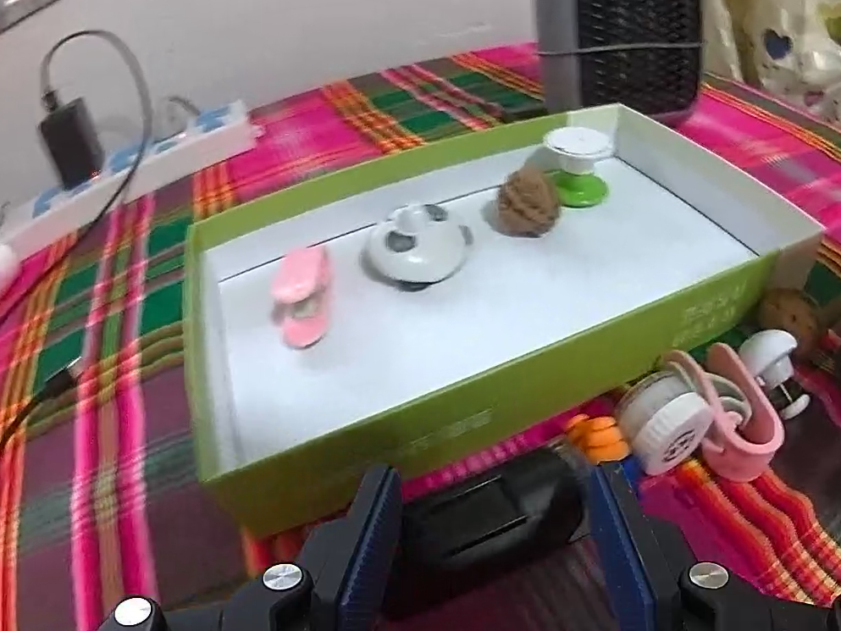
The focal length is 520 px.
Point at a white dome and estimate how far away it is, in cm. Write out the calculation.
Pixel: (416, 252)
Endpoints: (377, 224), (462, 267)
Size in pixels = √((462 - 377)² + (267 - 224)²) = 95 px
Real size ≈ 4.0 cm
Depth = focal length · real size / size in pixels = 520 · 4.0 / 95 = 21.9 cm
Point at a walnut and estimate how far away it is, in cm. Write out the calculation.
Pixel: (528, 200)
Endpoints: (527, 165), (527, 236)
Size in pixels = 236 - 165 = 71 px
Real size ≈ 3.2 cm
Depth = focal length · real size / size in pixels = 520 · 3.2 / 71 = 23.4 cm
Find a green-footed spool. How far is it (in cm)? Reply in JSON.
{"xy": [578, 166], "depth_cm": 24.1}
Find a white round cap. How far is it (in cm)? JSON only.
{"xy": [666, 428], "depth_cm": 13.3}
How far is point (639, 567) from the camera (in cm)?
8.0
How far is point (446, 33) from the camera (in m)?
0.536
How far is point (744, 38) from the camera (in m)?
0.627
